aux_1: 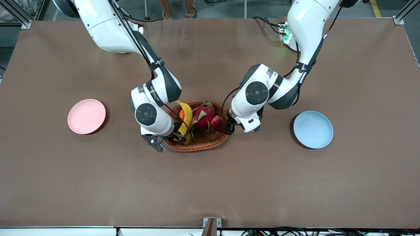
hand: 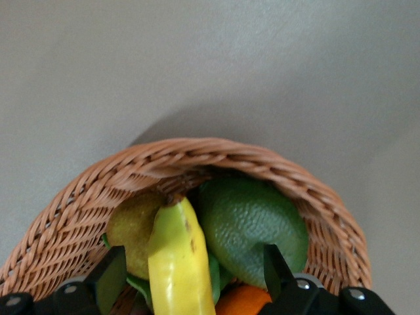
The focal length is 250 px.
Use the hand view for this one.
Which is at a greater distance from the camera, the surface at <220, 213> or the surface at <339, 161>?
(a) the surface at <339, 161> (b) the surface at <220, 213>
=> (a) the surface at <339, 161>
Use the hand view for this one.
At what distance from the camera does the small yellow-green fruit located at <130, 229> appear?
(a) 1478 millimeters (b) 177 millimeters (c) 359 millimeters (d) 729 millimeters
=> (b) 177 millimeters
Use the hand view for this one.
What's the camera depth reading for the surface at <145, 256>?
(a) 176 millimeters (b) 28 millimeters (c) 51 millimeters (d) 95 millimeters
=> (a) 176 millimeters
